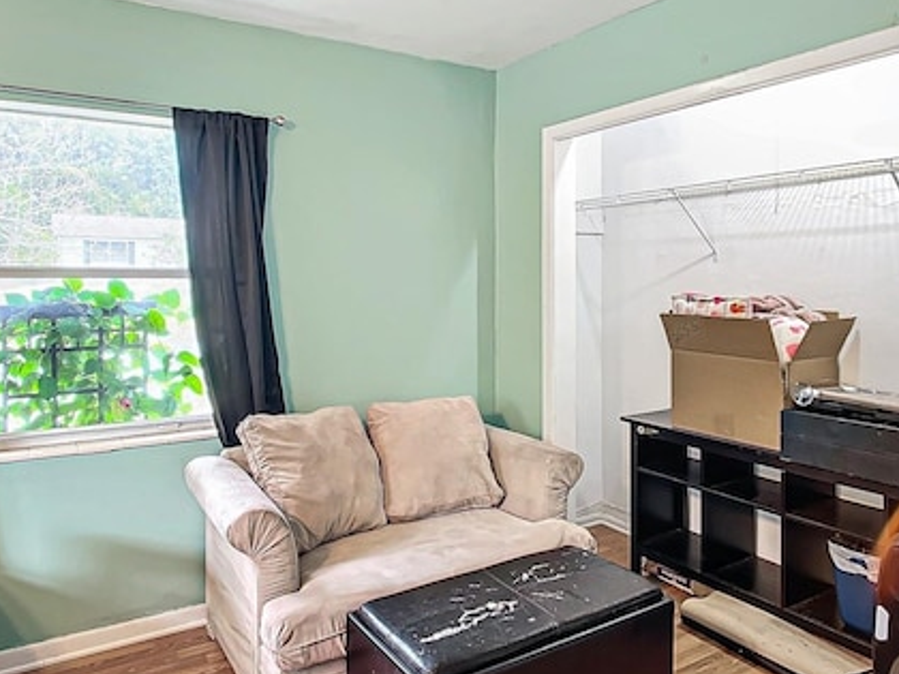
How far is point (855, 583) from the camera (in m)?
2.430
